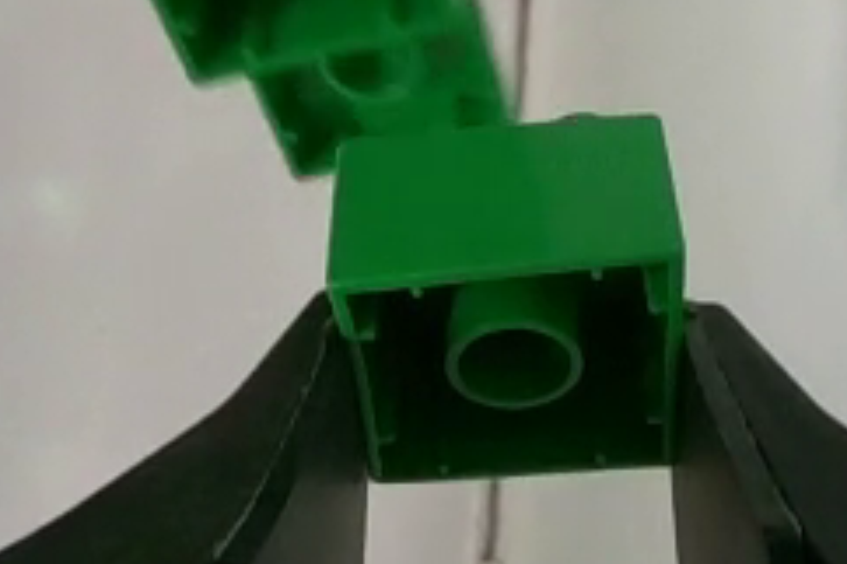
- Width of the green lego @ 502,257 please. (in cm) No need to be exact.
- 3 cm.
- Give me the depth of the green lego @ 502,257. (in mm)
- 119 mm.
